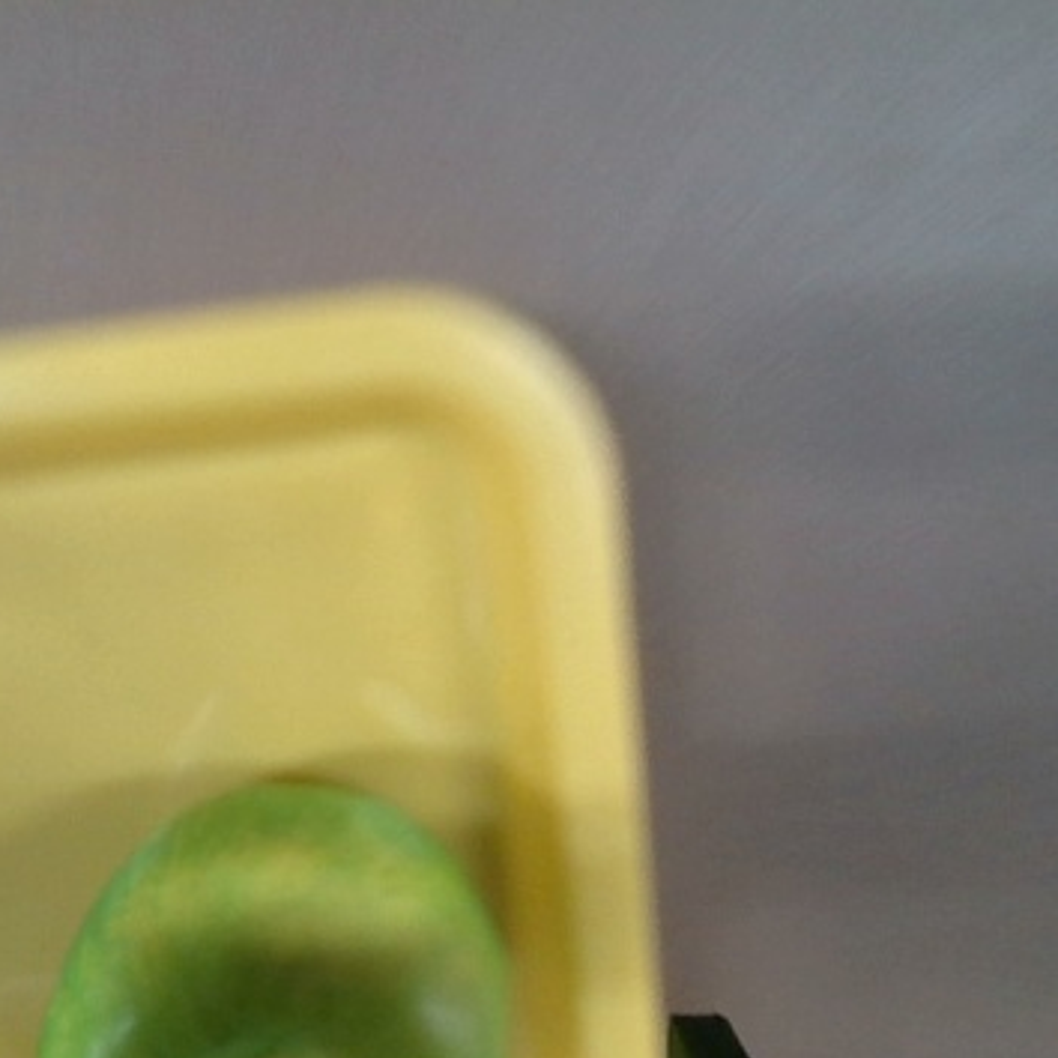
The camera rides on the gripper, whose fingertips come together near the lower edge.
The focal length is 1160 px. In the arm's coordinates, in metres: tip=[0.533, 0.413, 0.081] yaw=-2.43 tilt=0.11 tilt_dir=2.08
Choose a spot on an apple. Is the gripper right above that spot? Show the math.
Apple: at (273, 1050)
Spot straight below the gripper: (338, 964)
Gap right in the picture ≈ -0.010 m
Gap up in the picture ≈ -0.011 m
Picture right, in the arm's axes = (cos(yaw), sin(yaw)) = (cos(-2.43), sin(-2.43)) = (-0.757, -0.653)
Picture up, in the arm's axes = (-sin(yaw), cos(yaw)) = (0.653, -0.757)
Move = gap right · picture right + gap up · picture up = -0.010 · (-0.757, -0.653) + (-0.011) · (0.653, -0.757) = (0.000, 0.015) m
New position = tip + move = (0.533, 0.413) + (0.000, 0.015) = (0.533, 0.428) m
Length of the move = √(0.000² + 0.015²) = 0.015 m
Lined up (within 0.02 m)? 0.015 < 0.02, so yes
